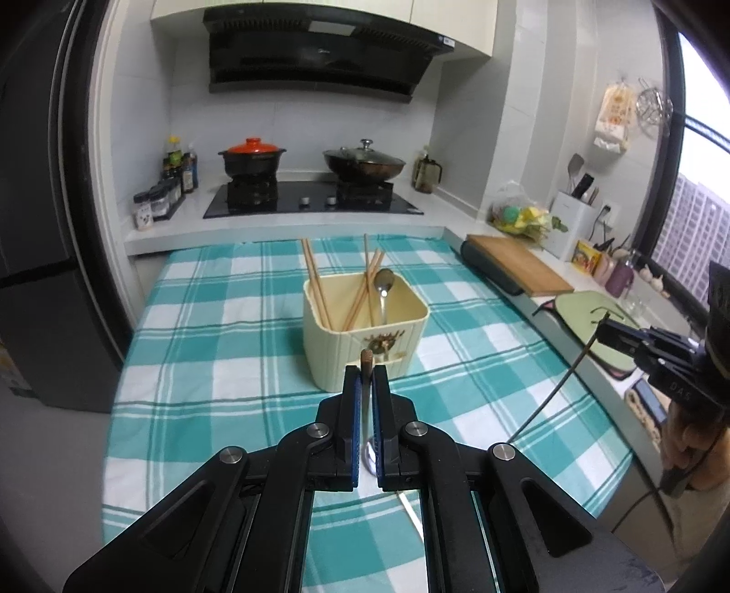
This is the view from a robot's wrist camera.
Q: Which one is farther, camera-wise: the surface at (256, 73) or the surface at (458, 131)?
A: The surface at (458, 131)
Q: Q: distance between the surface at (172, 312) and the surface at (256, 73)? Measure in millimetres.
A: Around 946 mm
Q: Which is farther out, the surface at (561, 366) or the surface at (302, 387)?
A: The surface at (561, 366)
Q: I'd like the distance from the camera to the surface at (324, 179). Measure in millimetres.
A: Around 1207 mm
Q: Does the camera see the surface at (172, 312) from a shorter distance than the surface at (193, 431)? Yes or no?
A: No
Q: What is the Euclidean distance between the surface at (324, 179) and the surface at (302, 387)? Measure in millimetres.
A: Around 1067 mm
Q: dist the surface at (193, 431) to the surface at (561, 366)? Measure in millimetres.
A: Around 691 mm
